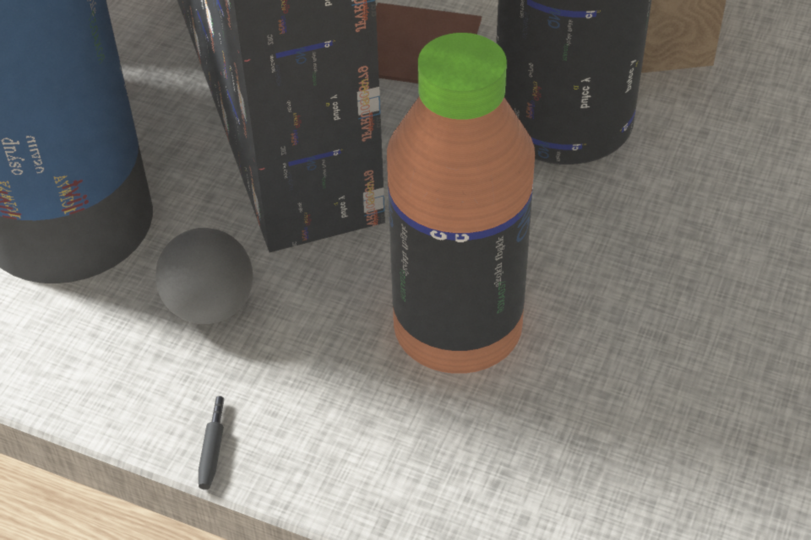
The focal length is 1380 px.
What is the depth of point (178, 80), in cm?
67.8
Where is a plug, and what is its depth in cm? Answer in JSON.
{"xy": [211, 446], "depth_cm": 52.9}
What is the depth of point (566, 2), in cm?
56.1
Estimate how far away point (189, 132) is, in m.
0.654
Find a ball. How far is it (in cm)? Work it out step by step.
Pixel: (204, 276)
Edges: (155, 275), (253, 275)
Apparent size = 253 − 155 = 98 px
Physical size ≈ 3.9 cm
Distance = focal length × physical size / apparent size = 1380 × 3.9 / 98 = 54.9 cm
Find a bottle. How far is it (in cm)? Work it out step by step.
Pixel: (459, 210)
Edges: (389, 203), (531, 203)
Apparent size = 531 − 389 = 142 px
Physical size ≈ 5.2 cm
Distance = focal length × physical size / apparent size = 1380 × 5.2 / 142 = 50.5 cm
